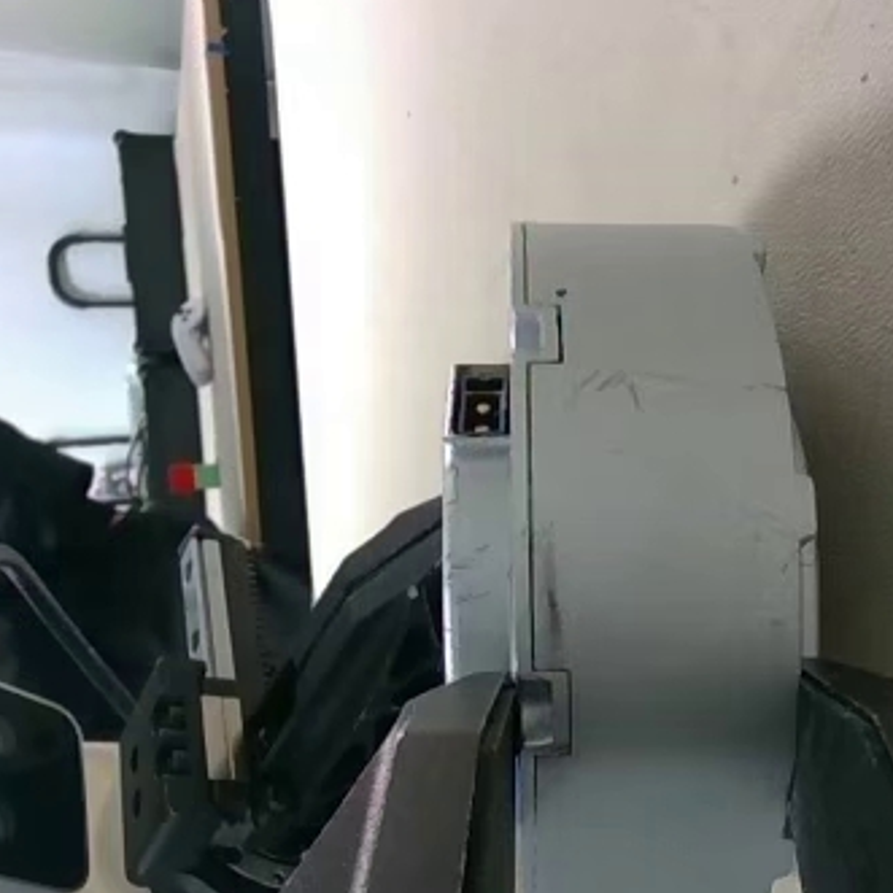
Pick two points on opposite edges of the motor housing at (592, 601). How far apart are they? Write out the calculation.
Actual size ≈ 3.4 cm
Edges: (449, 601), (816, 601)
Apparent size = 816 − 449 = 367 px
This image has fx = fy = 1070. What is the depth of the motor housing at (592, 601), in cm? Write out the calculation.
Depth = focal length × actual size ÷ apparent size = 1070 × 3.4 ÷ 367 = 9.9 cm
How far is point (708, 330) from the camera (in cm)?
10.7
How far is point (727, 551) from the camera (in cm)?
9.6
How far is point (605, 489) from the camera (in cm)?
9.7
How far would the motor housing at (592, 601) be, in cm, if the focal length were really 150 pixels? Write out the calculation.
Depth = focal length × actual size ÷ apparent size = 150 × 3.4 ÷ 367 = 1.4 cm
